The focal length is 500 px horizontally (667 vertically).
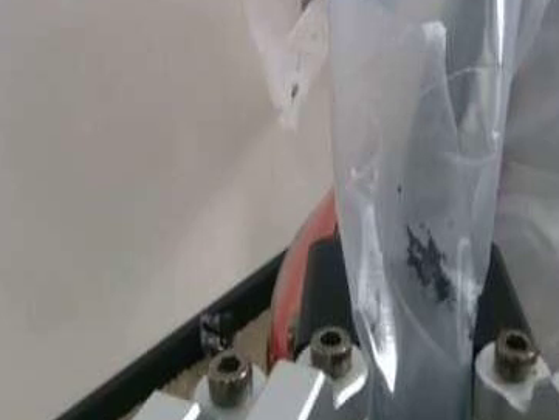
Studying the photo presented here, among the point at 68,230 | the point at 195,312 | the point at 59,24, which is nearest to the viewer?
the point at 59,24

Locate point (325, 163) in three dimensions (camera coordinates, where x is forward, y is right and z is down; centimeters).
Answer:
(57.1, 5.5, -3.9)

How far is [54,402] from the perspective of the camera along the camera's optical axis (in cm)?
59.1

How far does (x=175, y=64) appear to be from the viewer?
45.7 centimetres

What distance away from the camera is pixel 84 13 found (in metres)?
0.415

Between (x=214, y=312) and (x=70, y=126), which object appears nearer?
(x=70, y=126)

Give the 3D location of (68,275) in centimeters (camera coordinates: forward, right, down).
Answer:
(52.0, -19.9, 4.8)

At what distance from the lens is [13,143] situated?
0.444 metres

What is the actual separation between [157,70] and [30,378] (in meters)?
0.291

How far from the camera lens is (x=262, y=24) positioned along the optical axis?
39.1 cm

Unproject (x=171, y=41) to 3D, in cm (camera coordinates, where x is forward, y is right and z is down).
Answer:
(44.7, -8.8, -10.6)

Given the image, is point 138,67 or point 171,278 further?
point 171,278

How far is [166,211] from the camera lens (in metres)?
0.526

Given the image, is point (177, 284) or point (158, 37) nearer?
point (158, 37)

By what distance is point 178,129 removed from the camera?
488 mm

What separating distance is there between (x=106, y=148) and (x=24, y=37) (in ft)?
0.301

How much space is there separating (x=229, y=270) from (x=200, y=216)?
0.246 feet

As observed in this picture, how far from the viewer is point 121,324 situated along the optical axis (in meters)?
0.575

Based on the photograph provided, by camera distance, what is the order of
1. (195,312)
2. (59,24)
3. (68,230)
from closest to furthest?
(59,24) < (68,230) < (195,312)

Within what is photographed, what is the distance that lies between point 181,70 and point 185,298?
0.210 metres

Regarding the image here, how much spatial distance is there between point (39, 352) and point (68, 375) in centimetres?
4.2

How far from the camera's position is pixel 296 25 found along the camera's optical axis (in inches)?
16.83

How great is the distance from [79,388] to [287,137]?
314 mm
